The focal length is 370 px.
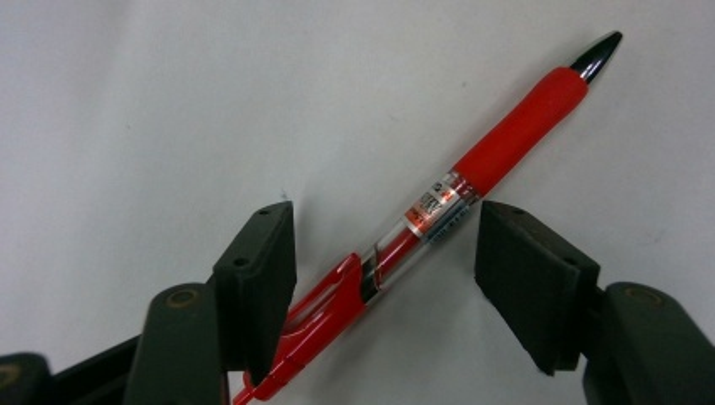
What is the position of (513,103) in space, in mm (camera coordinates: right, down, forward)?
(45, -29, 106)

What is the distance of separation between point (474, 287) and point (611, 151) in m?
0.055

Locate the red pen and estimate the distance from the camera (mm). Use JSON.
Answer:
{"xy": [459, 194], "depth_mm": 99}

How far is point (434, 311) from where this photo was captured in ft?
0.365

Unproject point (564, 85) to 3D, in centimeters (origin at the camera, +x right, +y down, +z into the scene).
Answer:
(5.4, -3.1, 9.4)

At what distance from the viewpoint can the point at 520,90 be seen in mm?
105

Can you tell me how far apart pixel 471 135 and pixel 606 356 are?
0.215 ft

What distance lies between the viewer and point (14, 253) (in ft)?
0.410

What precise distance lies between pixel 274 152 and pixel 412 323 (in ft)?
0.222

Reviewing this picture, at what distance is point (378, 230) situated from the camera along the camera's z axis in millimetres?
112

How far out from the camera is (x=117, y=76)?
0.385 ft

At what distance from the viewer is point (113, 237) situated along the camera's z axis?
0.121 metres

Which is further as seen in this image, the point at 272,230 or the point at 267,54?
the point at 267,54

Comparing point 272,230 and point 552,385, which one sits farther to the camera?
point 552,385

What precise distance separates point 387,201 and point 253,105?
5.1 centimetres

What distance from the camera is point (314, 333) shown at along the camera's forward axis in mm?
106

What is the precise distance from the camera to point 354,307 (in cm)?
10.6
